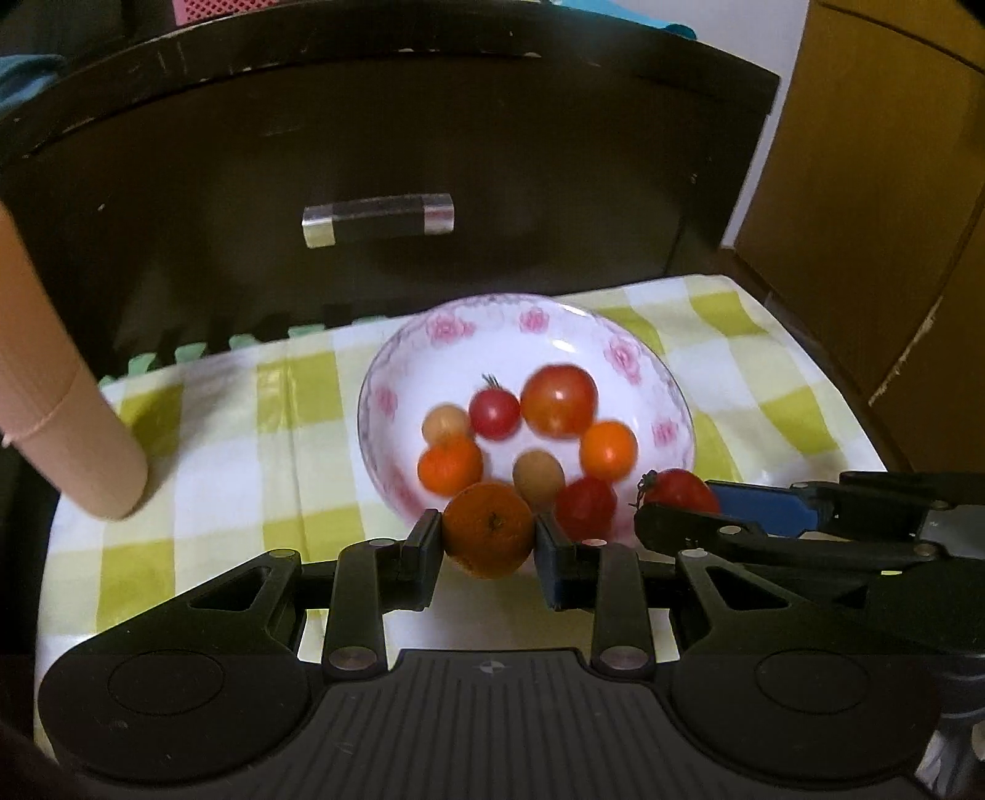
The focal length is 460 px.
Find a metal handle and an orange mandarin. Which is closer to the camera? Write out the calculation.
Metal handle: pixel (379, 220), depth ≈ 24.9 cm
Orange mandarin: pixel (490, 530), depth ≈ 14.7 cm
Comparison: 14.7 < 24.9
Closer to the camera: orange mandarin
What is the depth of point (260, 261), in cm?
26.1
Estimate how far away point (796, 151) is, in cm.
60.8
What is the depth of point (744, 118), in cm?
24.5
